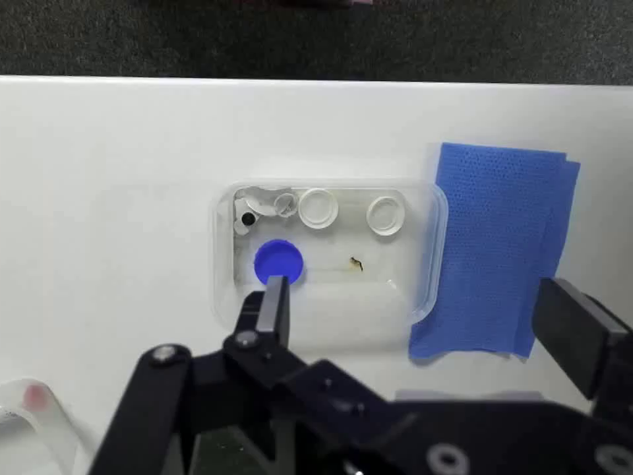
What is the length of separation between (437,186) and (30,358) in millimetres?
345

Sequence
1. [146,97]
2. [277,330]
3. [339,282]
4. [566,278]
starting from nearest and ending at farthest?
[277,330] < [146,97] < [339,282] < [566,278]

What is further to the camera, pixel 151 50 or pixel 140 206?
pixel 151 50

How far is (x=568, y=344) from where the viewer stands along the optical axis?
0.470 ft

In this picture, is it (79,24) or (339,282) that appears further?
(79,24)

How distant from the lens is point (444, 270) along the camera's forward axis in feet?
1.333

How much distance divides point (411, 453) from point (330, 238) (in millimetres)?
316

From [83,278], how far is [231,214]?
0.120 meters

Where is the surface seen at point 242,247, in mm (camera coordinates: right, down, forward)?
(-58, 8, 378)

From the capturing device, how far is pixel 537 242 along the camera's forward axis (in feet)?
1.359

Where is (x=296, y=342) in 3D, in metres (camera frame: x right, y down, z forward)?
(-0.017, 0.090, 0.415)

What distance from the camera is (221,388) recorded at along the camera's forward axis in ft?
0.369

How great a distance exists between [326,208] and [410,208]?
0.236 ft

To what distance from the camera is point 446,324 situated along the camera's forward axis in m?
0.427

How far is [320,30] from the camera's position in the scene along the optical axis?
107.7cm

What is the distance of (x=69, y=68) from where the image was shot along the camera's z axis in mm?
1023

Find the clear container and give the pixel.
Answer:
[354, 300]

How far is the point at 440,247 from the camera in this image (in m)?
0.385
